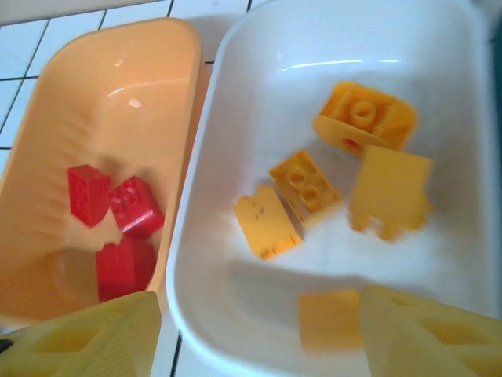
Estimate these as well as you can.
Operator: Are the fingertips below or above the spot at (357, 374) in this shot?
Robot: above
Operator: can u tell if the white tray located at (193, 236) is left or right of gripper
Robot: left
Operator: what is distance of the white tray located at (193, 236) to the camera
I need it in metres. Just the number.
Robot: 0.195
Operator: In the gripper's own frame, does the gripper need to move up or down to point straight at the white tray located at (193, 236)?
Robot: down
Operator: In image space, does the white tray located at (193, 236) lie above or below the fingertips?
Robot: above
